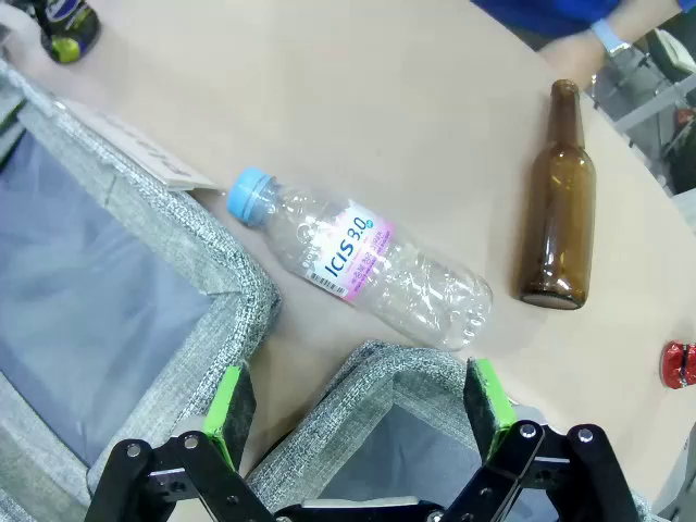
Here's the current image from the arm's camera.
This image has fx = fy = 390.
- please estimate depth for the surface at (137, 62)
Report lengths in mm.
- Approx. 260 mm.
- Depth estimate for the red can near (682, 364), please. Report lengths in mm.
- Approx. 274 mm.
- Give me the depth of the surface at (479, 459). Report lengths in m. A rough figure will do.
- Approx. 0.25 m.
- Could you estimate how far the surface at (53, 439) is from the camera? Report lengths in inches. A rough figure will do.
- Approx. 8 in.
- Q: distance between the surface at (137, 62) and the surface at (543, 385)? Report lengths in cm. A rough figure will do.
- Approx. 42 cm.
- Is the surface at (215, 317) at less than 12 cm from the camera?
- No.
